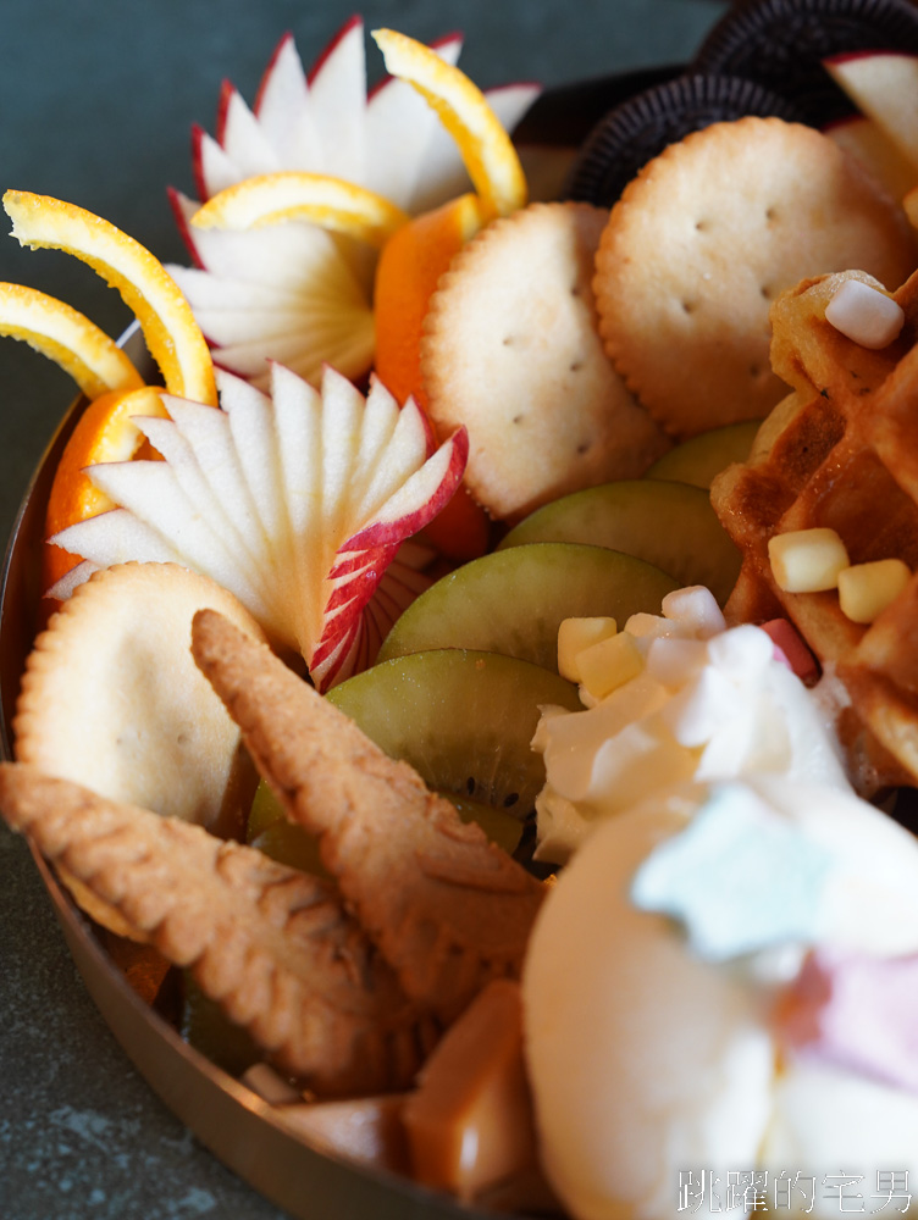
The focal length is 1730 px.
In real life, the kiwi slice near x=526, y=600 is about 45 mm long.
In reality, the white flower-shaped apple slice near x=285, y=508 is 58 mm wide.
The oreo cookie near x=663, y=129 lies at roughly 313 mm from the camera.
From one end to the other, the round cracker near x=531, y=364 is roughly 49 mm.
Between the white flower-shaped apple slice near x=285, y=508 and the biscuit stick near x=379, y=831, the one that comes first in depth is the biscuit stick.
